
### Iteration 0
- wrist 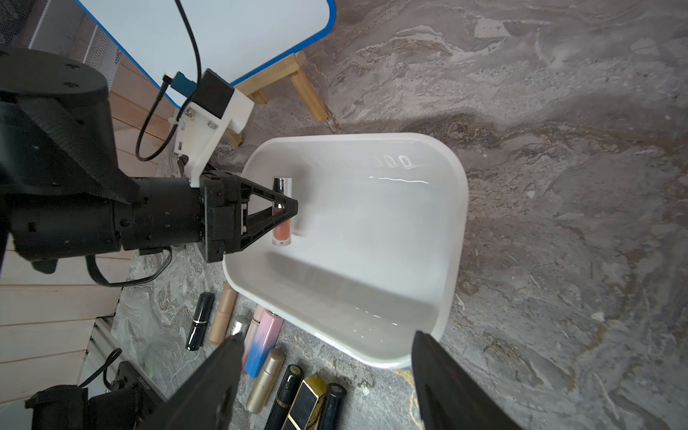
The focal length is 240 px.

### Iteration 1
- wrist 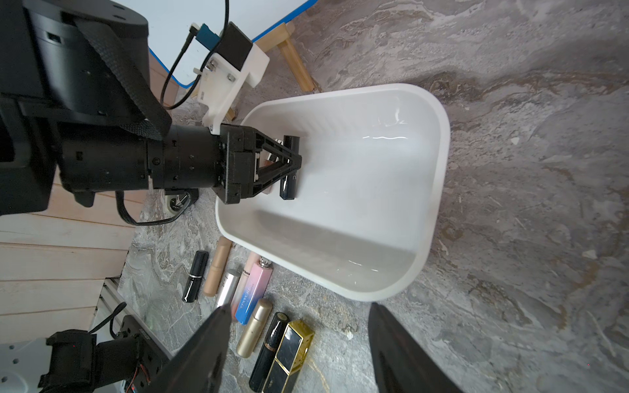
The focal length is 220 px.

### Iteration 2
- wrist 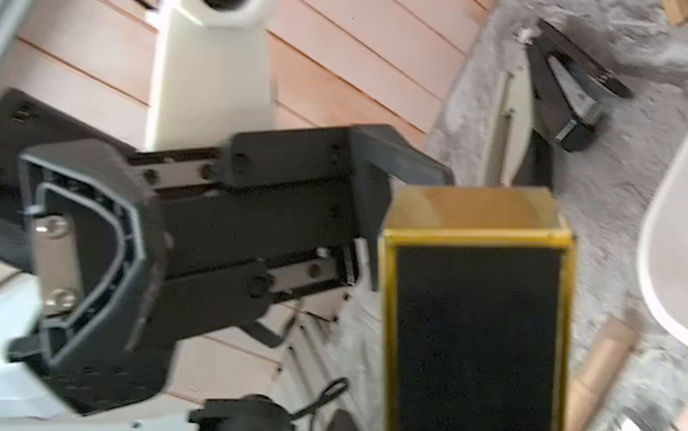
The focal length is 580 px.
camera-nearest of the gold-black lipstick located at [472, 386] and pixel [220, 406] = gold-black lipstick located at [472, 386]
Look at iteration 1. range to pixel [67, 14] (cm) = 11.2
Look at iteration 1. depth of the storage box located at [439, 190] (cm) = 14.6
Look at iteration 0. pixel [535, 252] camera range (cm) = 18.3
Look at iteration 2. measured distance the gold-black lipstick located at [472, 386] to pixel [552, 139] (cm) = 41.7
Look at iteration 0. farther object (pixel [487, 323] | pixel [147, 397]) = pixel [147, 397]
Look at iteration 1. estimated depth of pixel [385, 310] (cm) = 8.5
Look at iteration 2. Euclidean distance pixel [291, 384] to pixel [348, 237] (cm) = 56.0
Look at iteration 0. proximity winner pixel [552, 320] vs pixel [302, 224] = pixel [552, 320]
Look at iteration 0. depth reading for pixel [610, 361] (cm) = 15.2
